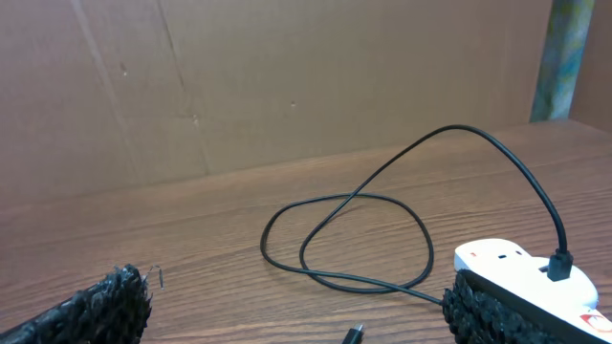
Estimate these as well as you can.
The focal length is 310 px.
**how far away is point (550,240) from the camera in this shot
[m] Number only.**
0.330

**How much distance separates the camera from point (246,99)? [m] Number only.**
0.580

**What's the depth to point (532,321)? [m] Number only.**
0.064

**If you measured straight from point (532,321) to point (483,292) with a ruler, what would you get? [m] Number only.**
0.016

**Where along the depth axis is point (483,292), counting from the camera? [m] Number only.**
0.080

